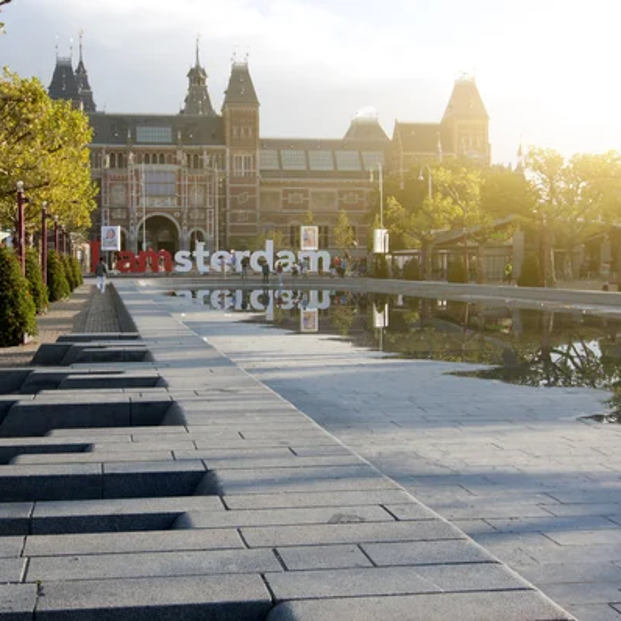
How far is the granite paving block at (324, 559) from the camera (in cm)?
283.4
